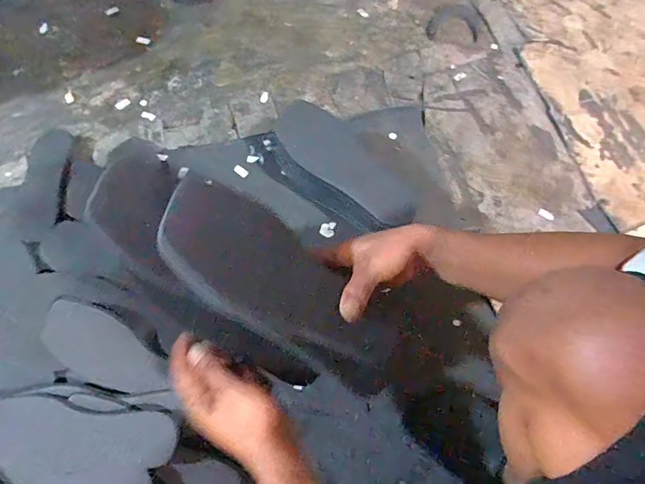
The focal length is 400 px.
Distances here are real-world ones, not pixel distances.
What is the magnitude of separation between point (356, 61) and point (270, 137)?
9.46 inches

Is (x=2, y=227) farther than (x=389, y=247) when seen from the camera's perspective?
Yes

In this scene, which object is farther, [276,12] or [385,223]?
[276,12]

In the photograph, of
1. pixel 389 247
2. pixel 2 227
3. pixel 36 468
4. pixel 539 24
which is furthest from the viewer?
pixel 539 24

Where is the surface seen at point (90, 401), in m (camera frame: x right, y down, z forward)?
(-0.290, 0.200, 0.505)

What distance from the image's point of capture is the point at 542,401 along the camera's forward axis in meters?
0.267

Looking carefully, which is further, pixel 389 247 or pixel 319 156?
pixel 319 156

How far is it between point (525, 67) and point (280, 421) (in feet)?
2.526

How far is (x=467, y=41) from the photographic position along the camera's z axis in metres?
0.783

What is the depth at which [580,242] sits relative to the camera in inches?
15.90

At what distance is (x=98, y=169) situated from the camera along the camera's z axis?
68.0cm

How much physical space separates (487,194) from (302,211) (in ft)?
1.045

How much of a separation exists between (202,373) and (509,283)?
31.5cm

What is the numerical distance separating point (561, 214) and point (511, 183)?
97 mm

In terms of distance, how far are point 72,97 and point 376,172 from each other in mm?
573

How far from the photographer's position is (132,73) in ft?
2.504

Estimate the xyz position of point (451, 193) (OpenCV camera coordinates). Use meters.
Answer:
(0.223, -0.084, 0.698)

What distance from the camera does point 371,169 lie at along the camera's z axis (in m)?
0.699

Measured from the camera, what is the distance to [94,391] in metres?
0.519

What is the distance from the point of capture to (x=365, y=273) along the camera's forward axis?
1.261 ft

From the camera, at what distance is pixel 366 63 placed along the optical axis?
0.779 metres

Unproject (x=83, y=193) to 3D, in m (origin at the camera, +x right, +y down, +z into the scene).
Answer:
(-0.392, -0.080, 0.660)

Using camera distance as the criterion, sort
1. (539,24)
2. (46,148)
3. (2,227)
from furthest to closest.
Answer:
(539,24) → (46,148) → (2,227)
